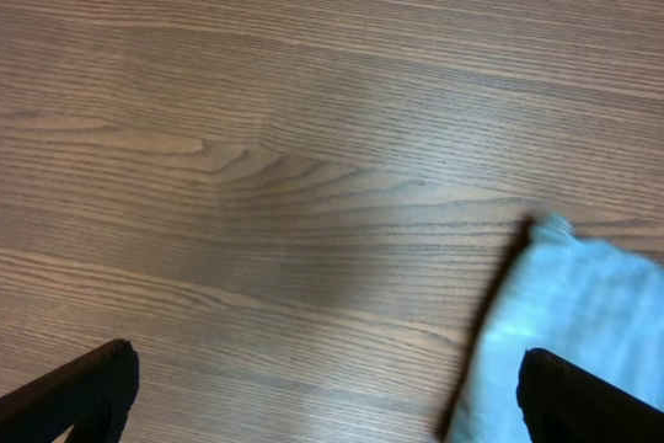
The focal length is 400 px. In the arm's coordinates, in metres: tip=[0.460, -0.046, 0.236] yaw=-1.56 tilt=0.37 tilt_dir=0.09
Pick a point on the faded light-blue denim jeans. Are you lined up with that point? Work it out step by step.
Faded light-blue denim jeans: at (590, 303)
Where the gripper would land: (339, 239)
Offset right in the picture ≈ 0.206 m
Offset up in the picture ≈ -0.050 m
Picture right, in the arm's axes = (cos(yaw), sin(yaw)) = (cos(-1.56), sin(-1.56)) = (0.011, -1.000)
Picture up, in the arm's axes = (-sin(yaw), cos(yaw)) = (1.000, 0.011)
Move = offset right × picture right + offset up × picture up = 0.206 × (0.011, -1.000) + (-0.050) × (1.000, 0.011) = (-0.048, -0.207) m
Goal = tip + move = (0.460, -0.046) + (-0.048, -0.207) = (0.412, -0.253) m
Distance to move = √((-0.048)² + (-0.207)²) = 0.212 m
Lined up (within 0.02 m)? 0.212 ≥ 0.02, so no
